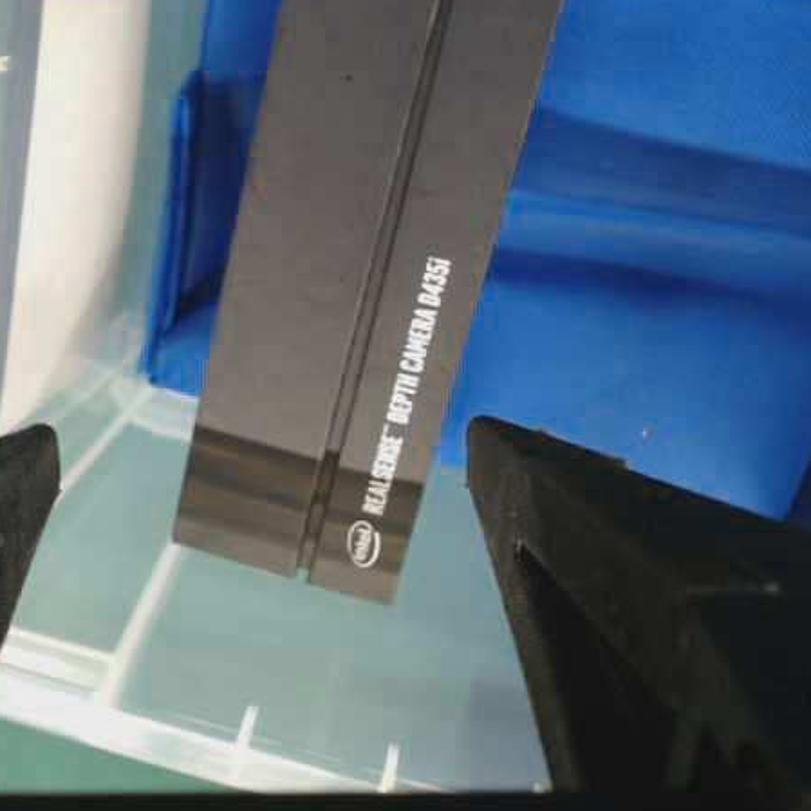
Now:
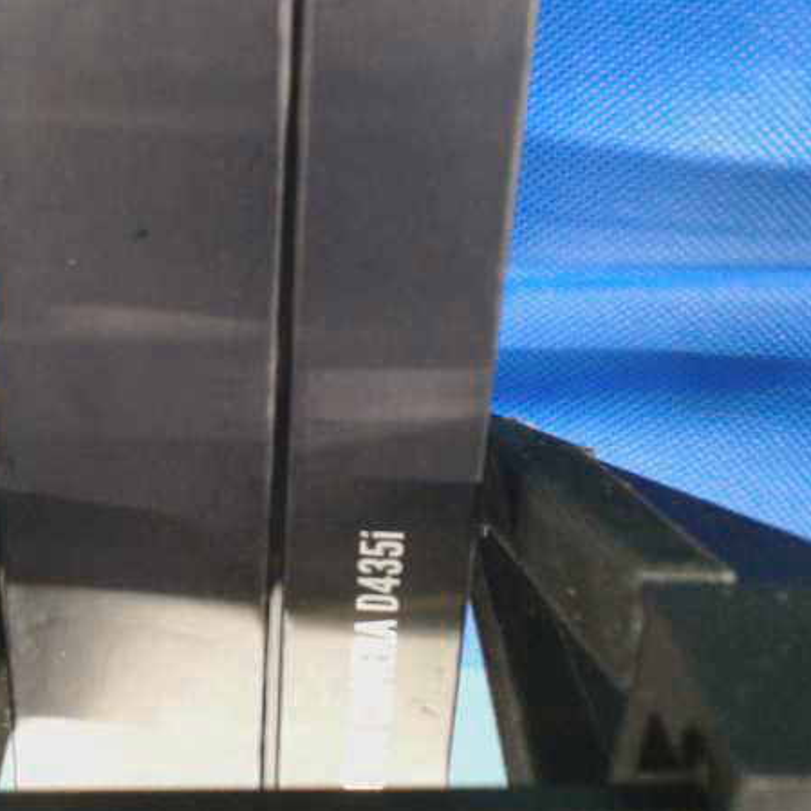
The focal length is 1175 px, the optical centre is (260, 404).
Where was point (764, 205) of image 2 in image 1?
[690, 173]
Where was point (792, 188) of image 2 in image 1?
[707, 164]
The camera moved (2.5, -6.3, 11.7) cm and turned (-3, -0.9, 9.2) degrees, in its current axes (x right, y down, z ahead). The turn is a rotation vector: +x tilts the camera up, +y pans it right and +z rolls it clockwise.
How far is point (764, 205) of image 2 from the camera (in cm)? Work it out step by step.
Match in image 1: (690, 173)
Lens distortion: small
Corrected for the turn = (690, 173) rotated by (3, 0.9, -9.2) degrees = (669, 38)
Disparity in y = 38 − 205 = -167 px
Pixels from centre = 38 − 404 = -366 px
Depth = (focal length × move down − pixels from centre × move ahead) ÷ disparity = (1175 × (-6.3) − (-366) × 11.7) ÷ (-167) = (-7402.5 − (-4282.2)) ÷ (-167) = -3120.3 ÷ (-167) = 18.7 cm
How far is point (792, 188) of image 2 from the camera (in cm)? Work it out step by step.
Match in image 1: (707, 164)
Lens distortion: small
Corrected for the turn = (707, 164) rotated by (3, 0.9, -9.2) degrees = (684, 26)
Disparity in y = 26 − 188 = -162 px
Pixels from centre = 26 − 404 = -378 px
Depth = (focal length × move down − pixels from centre × move ahead) ÷ disparity = (1175 × (-6.3) − (-378) × 11.7) ÷ (-162) = (-7402.5 − (-4422.6)) ÷ (-162) = -2979.9 ÷ (-162) = 18.4 cm
